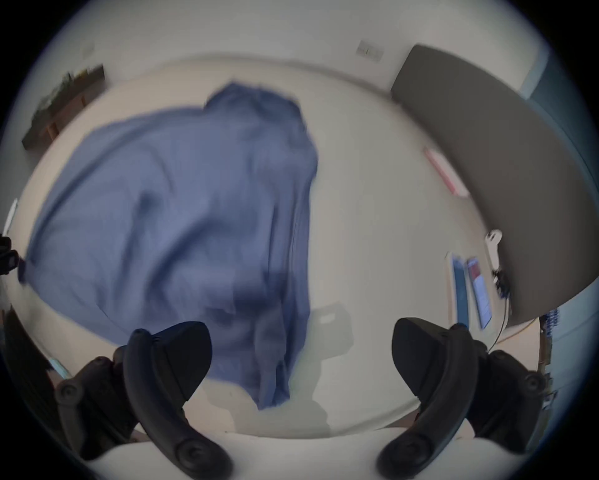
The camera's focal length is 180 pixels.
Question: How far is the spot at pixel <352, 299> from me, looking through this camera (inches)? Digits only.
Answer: 7.4

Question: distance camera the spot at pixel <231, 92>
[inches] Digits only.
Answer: 11.2

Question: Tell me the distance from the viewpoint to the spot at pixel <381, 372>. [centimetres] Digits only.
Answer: 15.8

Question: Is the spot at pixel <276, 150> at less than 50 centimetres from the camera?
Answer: Yes.

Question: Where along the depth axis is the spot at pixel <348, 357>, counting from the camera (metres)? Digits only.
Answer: 0.161

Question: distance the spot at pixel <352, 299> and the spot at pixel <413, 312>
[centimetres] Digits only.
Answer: 10.3

